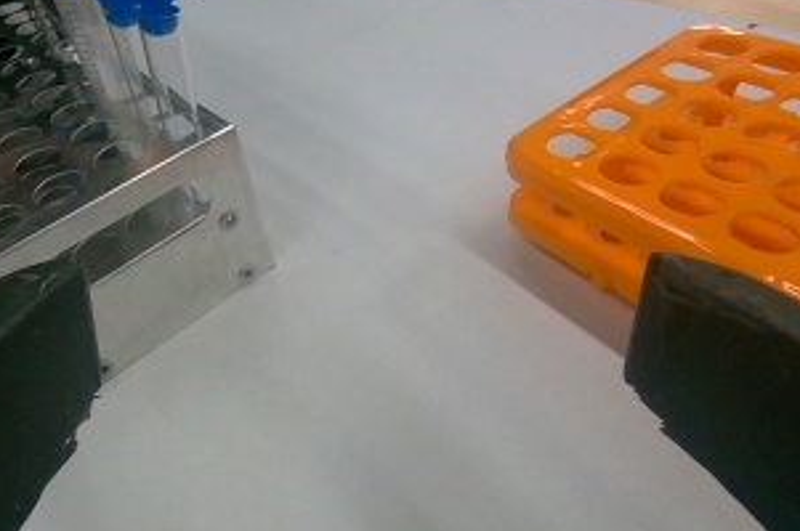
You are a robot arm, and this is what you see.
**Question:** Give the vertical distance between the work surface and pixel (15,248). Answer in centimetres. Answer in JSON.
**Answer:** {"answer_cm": 7.2}

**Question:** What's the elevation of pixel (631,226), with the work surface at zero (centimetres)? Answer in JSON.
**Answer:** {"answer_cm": 4.3}

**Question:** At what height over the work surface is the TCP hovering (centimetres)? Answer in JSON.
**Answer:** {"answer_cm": 9.3}

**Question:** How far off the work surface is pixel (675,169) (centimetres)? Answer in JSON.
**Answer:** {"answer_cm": 5.0}

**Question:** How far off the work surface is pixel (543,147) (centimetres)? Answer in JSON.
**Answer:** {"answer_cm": 4.9}

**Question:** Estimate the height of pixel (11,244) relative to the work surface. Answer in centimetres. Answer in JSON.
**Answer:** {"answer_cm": 7.3}

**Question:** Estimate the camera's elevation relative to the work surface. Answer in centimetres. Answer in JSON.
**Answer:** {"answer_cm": 18.0}

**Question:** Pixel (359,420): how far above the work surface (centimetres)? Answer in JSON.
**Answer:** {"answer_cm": 0.0}

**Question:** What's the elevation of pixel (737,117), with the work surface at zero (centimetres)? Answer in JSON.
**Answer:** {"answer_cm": 5.0}

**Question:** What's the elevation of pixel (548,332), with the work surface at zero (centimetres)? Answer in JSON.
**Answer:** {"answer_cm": 0.0}

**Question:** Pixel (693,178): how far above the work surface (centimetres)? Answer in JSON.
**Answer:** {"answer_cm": 5.0}

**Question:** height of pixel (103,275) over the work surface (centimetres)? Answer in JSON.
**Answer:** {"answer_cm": 4.4}

